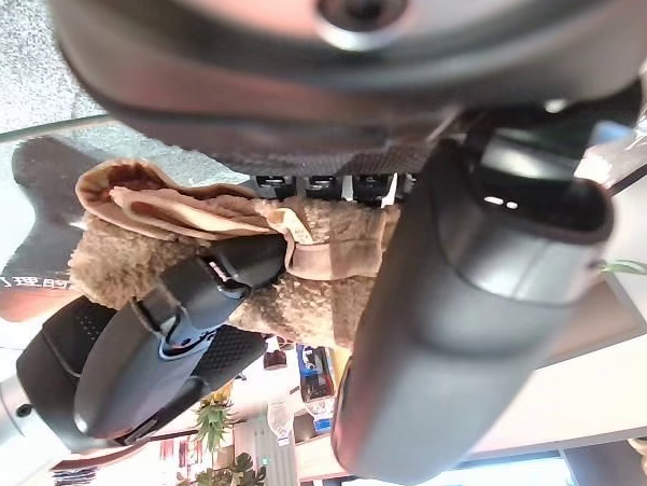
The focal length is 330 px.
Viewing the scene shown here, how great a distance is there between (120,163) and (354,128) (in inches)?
5.00

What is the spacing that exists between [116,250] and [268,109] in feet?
0.380

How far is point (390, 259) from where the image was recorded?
0.066 metres

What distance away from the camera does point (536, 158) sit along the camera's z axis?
54 millimetres

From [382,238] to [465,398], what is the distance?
0.075 metres

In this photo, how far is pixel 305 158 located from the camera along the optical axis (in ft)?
0.249

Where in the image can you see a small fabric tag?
(300, 243)

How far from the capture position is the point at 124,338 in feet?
0.416

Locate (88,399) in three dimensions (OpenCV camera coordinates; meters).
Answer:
(-0.099, 0.066, 0.140)

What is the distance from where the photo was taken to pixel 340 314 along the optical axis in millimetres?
132

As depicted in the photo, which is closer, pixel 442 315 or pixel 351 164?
pixel 442 315

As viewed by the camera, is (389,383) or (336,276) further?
(336,276)

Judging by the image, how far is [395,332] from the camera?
0.063m

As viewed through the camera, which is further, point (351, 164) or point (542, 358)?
point (351, 164)

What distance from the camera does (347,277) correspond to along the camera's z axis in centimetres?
13.2

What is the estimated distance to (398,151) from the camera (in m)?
0.072

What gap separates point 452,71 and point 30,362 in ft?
0.694

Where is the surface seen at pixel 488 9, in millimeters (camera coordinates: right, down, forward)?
(22, -32, 45)
